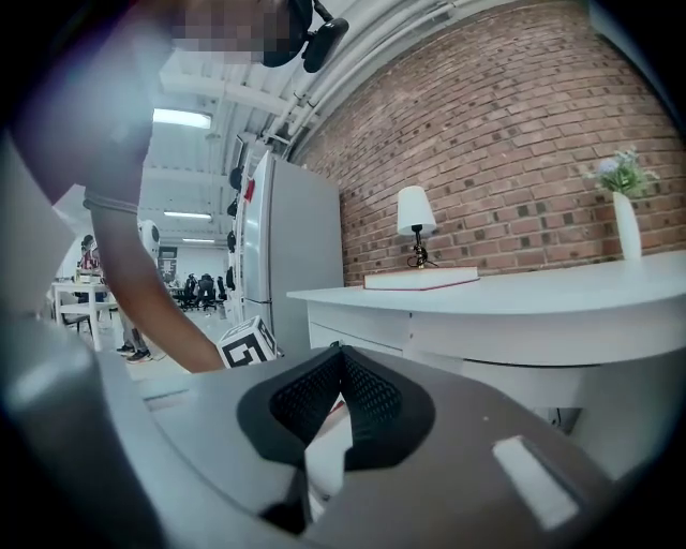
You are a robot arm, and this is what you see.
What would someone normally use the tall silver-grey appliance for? keeping food cold
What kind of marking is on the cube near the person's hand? a black and white square code pattern
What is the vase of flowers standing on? a white table or desk
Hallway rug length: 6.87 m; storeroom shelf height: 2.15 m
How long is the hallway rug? The hallway rug is 6.87 m long.
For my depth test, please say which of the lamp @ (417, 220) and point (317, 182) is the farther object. Point (317, 182)
